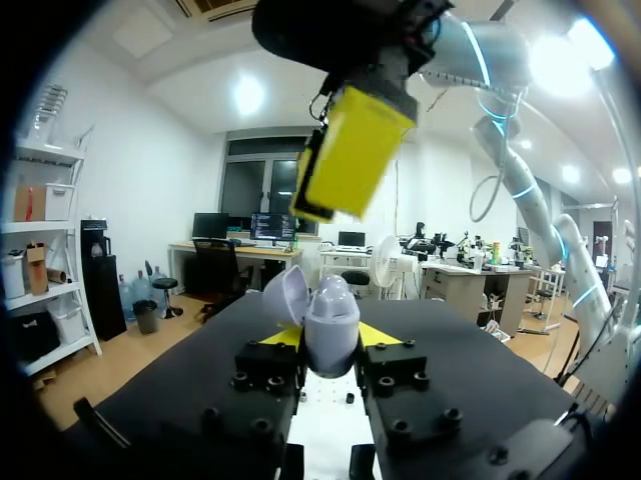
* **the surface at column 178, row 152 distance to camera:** 2.07m
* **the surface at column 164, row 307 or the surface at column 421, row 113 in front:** the surface at column 164, row 307
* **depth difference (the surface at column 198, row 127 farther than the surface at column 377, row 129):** 2.29m
